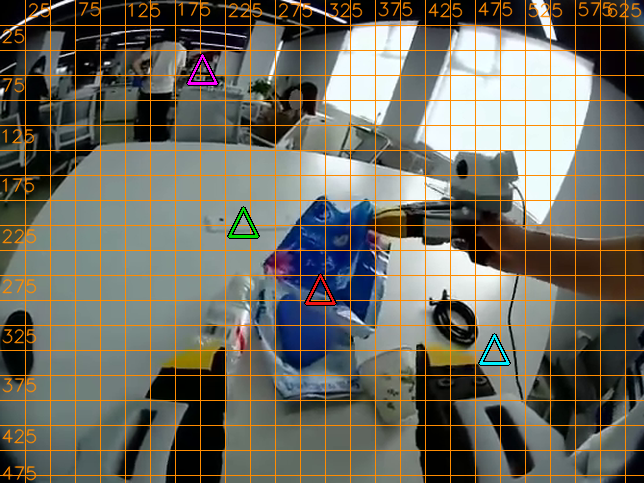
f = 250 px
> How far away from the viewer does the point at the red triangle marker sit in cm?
19.8 centimeters
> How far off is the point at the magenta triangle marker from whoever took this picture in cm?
428.9 centimeters
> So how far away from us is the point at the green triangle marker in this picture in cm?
47.9 centimeters
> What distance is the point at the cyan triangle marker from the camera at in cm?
37.2 centimeters
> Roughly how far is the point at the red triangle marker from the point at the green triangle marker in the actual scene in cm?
33.2 centimeters
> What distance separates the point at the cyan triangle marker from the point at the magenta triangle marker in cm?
670.2 centimeters
